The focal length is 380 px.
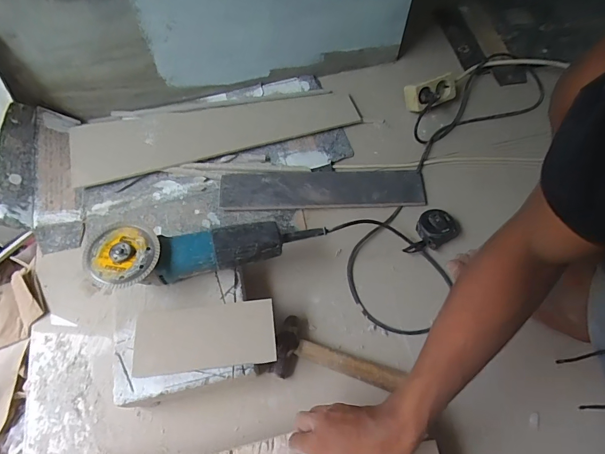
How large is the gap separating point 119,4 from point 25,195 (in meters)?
0.373

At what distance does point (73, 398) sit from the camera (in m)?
0.580

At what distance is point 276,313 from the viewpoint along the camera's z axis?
2.105 ft

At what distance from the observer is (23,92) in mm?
711

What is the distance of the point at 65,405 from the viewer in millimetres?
576

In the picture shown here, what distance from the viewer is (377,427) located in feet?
1.312

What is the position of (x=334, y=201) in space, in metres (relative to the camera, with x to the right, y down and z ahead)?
(0.062, -0.049, 0.729)

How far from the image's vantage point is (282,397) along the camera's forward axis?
22.75 inches

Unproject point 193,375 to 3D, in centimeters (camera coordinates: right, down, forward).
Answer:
(-15.3, 20.9, 53.0)

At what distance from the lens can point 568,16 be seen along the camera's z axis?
1027 mm

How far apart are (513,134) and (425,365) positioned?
24.86 inches

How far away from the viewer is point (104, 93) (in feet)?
2.486

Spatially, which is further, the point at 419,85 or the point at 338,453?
the point at 419,85

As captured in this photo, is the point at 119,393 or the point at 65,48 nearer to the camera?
the point at 119,393

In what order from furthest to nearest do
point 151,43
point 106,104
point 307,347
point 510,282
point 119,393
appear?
point 106,104 → point 151,43 → point 307,347 → point 119,393 → point 510,282

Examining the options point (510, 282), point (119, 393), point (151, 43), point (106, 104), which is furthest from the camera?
point (106, 104)

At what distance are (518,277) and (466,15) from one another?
94.0 cm

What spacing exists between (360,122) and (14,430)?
0.836m

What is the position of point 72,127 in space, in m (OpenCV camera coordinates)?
(-0.467, -0.203, 0.770)

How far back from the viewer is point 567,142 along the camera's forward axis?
30.6 cm

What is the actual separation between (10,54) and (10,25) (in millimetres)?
59

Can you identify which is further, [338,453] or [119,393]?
[119,393]

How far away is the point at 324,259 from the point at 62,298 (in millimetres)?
454
